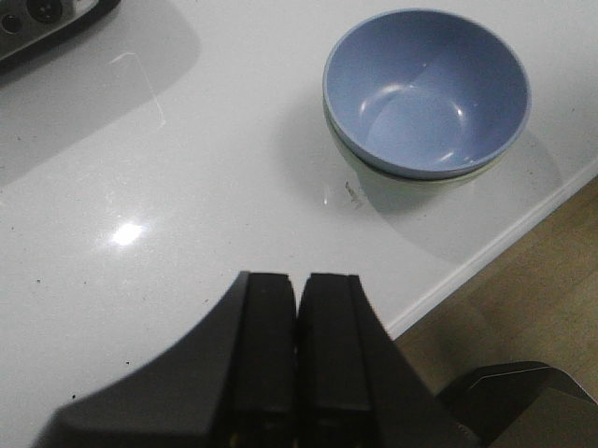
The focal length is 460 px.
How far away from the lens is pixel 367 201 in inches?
13.60

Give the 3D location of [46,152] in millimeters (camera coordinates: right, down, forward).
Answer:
(-209, -42, 381)

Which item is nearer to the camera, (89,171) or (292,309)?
(292,309)

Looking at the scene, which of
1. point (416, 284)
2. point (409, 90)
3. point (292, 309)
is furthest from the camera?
point (409, 90)

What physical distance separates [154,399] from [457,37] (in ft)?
1.099

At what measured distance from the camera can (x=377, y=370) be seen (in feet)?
0.262

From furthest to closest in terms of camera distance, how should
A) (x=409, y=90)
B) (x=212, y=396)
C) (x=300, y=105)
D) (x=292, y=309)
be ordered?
(x=300, y=105), (x=409, y=90), (x=292, y=309), (x=212, y=396)

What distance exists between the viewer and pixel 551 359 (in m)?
1.002

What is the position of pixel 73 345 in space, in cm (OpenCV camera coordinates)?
(-15.2, 9.6, 31.0)

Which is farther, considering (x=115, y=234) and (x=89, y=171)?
(x=89, y=171)

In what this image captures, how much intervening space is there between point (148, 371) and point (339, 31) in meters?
0.402

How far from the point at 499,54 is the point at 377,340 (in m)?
0.291

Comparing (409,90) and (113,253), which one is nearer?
(113,253)

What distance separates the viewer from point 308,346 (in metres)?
0.089

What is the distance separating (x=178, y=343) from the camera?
82 mm

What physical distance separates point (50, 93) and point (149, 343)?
0.247 m

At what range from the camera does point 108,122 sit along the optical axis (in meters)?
0.392

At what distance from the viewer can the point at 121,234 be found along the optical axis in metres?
0.345

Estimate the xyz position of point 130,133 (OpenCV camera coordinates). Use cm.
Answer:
(-14.2, -5.9, 38.6)

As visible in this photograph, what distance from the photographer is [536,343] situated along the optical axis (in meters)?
1.019

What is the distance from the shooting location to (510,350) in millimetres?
1015

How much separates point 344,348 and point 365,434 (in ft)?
0.055

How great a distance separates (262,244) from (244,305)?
0.782ft
